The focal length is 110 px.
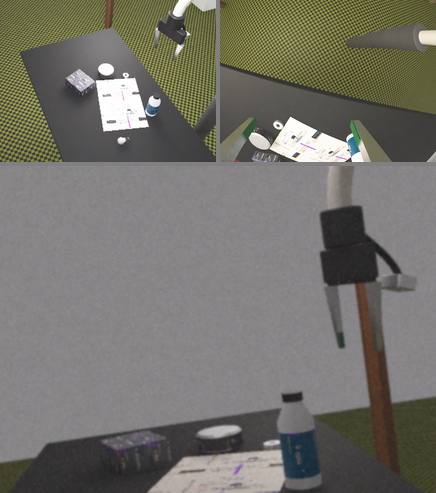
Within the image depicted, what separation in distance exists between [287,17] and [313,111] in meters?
0.98

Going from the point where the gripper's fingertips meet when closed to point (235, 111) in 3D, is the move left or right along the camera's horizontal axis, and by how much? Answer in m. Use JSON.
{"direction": "left", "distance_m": 0.291}

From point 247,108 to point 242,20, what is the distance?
3.814 ft

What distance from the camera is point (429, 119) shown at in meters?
0.37

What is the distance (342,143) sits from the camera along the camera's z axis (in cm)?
33.2

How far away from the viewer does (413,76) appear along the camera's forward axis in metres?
1.17

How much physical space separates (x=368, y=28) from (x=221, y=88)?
1.20 meters

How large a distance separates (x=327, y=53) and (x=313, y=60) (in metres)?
0.15

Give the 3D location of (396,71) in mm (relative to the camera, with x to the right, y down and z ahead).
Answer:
(826, -113, 1126)

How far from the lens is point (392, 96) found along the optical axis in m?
1.22

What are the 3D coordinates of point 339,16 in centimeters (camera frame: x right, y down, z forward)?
(12.0, -62.0, 91.4)

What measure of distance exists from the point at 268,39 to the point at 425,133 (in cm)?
145.5

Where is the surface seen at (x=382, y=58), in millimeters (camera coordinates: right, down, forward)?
(596, -244, 1067)

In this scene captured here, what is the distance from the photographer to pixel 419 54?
1088mm

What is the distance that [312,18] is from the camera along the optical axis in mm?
903

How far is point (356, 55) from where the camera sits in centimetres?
104.1

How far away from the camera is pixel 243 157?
35.5cm

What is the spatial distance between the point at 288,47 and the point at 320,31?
0.34 m

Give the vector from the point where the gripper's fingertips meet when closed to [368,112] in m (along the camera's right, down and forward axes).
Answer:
(0.150, 0.048, 0.195)

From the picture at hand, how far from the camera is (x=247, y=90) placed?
0.25m
